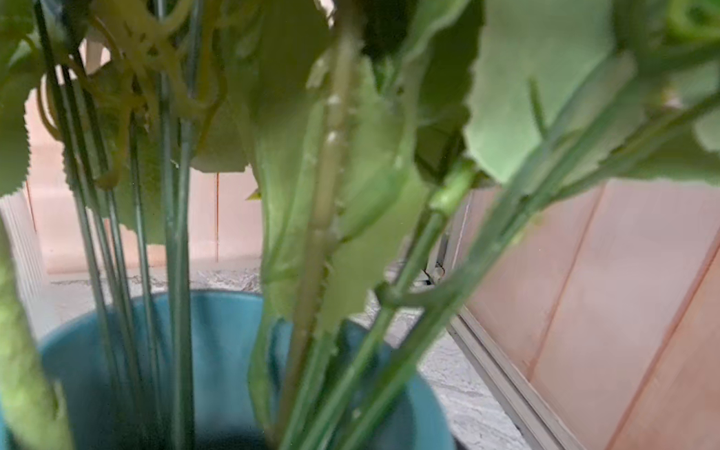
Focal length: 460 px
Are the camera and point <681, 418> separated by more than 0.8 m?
Nope.
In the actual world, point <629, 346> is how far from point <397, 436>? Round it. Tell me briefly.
Estimated: 0.36 m.
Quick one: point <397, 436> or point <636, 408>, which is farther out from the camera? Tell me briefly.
point <636, 408>
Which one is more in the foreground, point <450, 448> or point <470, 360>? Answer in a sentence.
Point <450, 448> is closest.
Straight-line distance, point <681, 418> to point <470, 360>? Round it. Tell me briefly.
0.11 m or so.
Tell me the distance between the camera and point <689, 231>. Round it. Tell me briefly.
Around 0.35 m.
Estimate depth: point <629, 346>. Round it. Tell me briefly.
0.39 m, roughly.
